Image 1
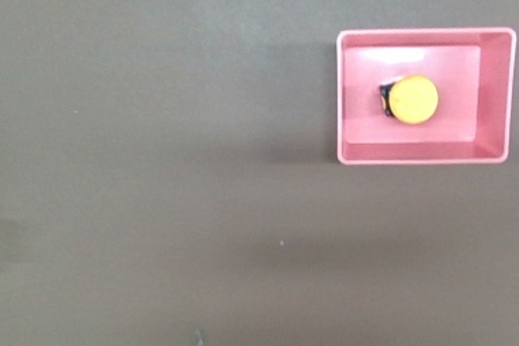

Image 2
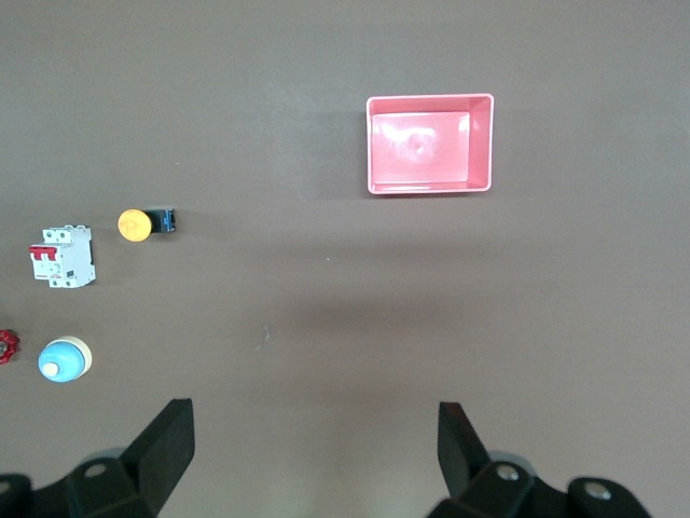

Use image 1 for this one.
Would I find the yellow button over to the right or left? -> right
